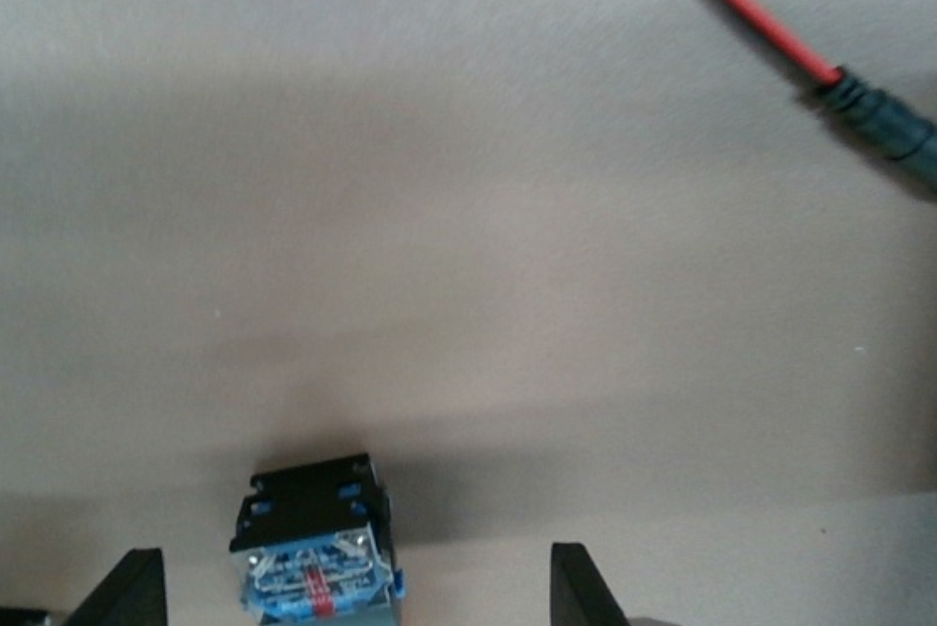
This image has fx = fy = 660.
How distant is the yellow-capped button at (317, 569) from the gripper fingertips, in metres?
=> About 0.016 m.
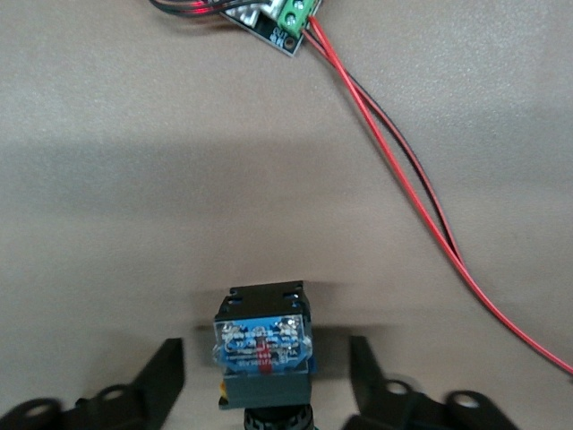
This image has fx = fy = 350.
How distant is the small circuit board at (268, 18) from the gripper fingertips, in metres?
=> About 0.139 m.
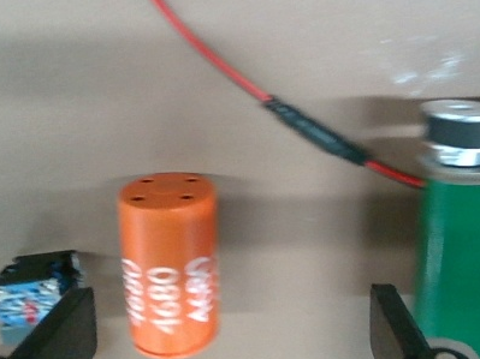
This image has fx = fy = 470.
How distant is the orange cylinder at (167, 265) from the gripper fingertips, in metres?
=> About 0.057 m.
